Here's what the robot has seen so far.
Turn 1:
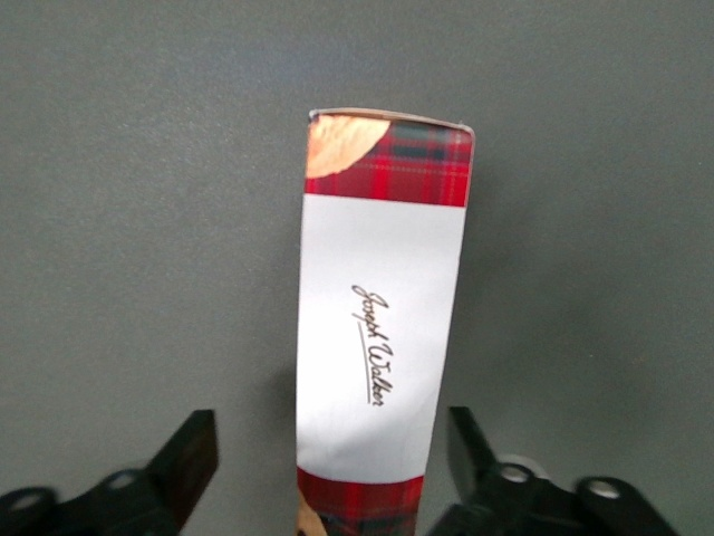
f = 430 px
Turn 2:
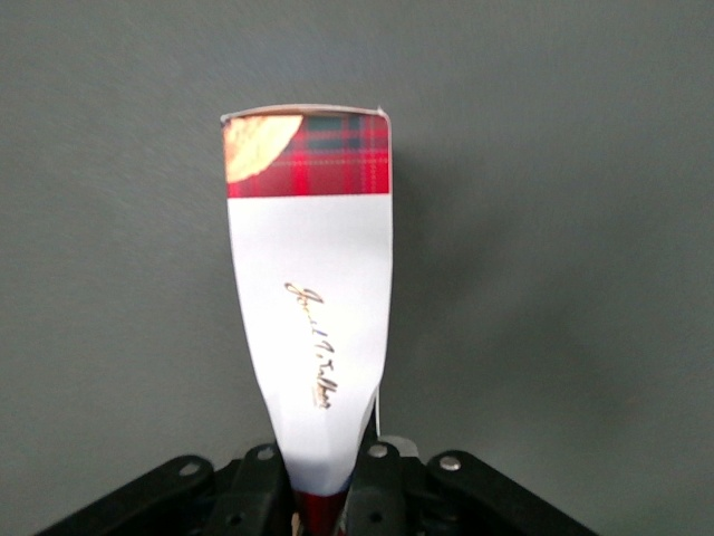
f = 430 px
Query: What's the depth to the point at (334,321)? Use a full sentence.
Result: The point at (334,321) lies at roughly 11.1 centimeters from the camera.
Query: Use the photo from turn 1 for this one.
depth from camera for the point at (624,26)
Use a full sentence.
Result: The range from the camera to the point at (624,26) is 17.1 centimeters.
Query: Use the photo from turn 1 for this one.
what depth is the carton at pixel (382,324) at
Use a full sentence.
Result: Seen from the camera, the carton at pixel (382,324) lies at a depth of 11.9 centimeters.
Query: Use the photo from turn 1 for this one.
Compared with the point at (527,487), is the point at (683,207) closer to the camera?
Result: No
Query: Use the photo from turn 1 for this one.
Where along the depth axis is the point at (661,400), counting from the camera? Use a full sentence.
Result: The camera depth at the point at (661,400) is 20.2 centimeters.
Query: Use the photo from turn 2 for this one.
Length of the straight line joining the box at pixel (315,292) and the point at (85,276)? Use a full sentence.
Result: In the real scene, the box at pixel (315,292) and the point at (85,276) are separated by 15.4 centimeters, point to point.
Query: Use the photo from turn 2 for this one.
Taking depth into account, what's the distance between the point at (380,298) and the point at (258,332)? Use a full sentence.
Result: The Euclidean distance from the point at (380,298) to the point at (258,332) measures 3.3 centimeters.
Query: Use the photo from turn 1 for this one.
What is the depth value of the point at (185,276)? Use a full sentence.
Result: Judging by eye, the point at (185,276) is 18.9 centimeters from the camera.
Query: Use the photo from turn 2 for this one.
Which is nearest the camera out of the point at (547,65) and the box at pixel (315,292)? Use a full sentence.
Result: Of the point at (547,65) and the box at pixel (315,292), the camera is closer to the box at pixel (315,292).
